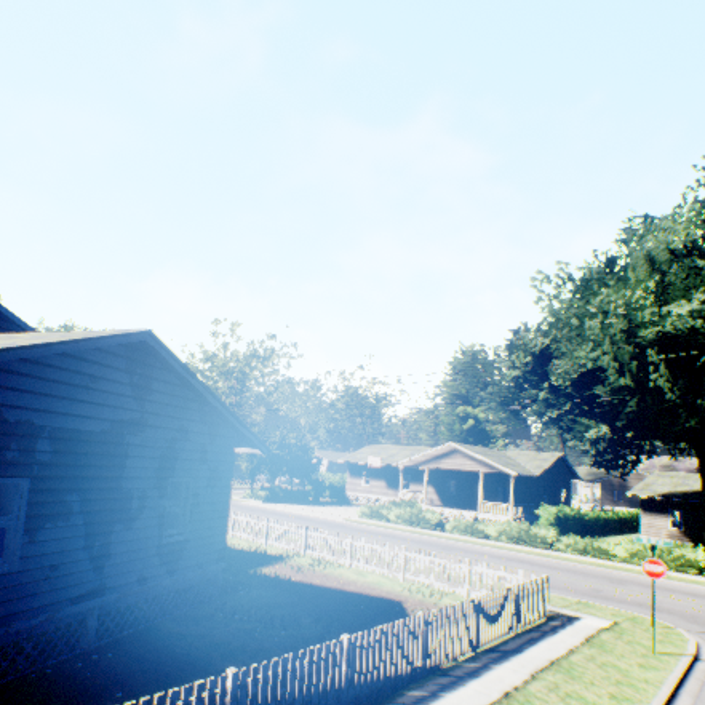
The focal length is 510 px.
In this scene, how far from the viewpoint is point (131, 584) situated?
10520 mm

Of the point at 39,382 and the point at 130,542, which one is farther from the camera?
the point at 130,542

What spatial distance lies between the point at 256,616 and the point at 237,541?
38.4 ft

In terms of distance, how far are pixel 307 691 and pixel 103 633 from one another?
5.68 meters

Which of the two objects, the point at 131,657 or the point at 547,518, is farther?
the point at 547,518

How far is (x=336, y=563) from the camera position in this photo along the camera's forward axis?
67.9 ft

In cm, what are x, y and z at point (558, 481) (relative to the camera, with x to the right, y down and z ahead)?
(1913, 1258, 5017)

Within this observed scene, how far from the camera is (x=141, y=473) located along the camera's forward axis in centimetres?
1097

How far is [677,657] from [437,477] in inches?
1488

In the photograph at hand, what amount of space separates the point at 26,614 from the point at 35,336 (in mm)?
5660

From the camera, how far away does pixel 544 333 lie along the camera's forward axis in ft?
112

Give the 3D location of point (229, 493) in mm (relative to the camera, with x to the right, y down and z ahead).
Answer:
(-3705, 4254, 14593)

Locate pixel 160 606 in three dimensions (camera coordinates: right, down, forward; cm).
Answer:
(-513, 683, 1255)

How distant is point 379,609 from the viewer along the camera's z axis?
14.7m

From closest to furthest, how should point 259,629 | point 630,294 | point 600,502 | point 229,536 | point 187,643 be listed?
point 187,643, point 259,629, point 229,536, point 630,294, point 600,502

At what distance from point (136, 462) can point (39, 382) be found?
123 inches

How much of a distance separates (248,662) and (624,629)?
11483 mm

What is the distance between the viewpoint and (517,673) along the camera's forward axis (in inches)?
422

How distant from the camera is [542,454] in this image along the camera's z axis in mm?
49645

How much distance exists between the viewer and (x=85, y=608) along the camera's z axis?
359 inches

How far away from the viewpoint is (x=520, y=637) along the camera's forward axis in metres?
13.3

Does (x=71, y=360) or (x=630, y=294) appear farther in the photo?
(x=630, y=294)

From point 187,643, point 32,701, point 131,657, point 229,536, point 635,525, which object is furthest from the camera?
point 635,525
